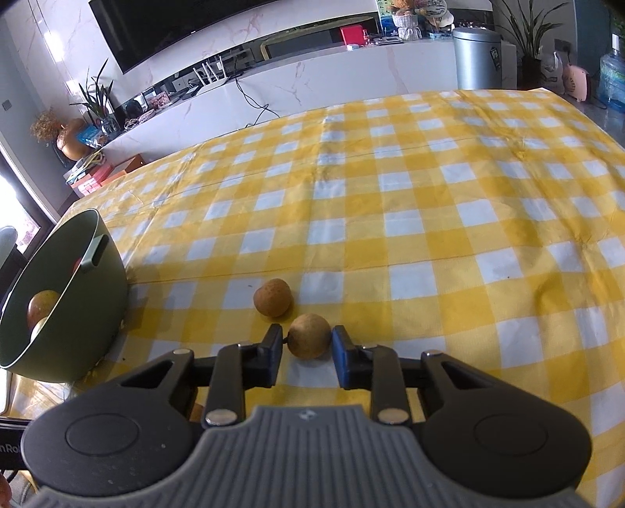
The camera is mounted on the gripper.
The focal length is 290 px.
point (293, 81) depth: 53.7 inches
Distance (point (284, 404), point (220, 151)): 15.3 inches
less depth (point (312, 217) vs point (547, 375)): point (547, 375)
